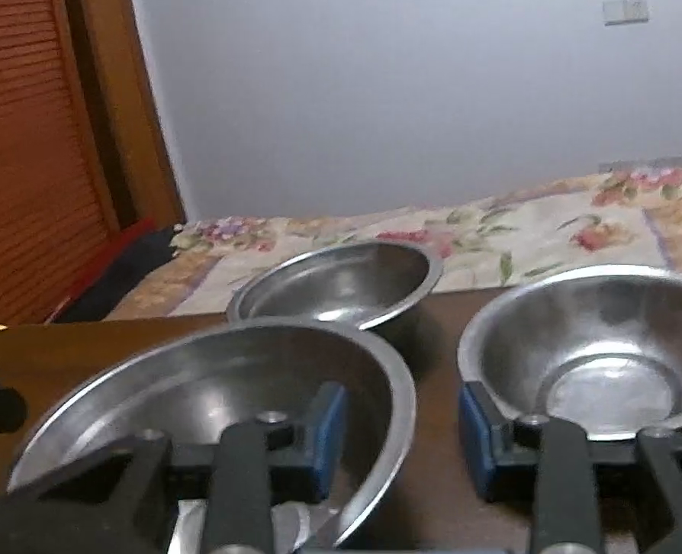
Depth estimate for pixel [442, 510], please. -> 20.8 centimeters
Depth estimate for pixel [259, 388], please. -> 26.5 centimeters
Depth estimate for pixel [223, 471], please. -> 8.3 centimeters
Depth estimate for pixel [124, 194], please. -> 142.7 centimeters
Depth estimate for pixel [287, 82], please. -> 217.1 centimeters
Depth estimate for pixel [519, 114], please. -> 194.7 centimeters
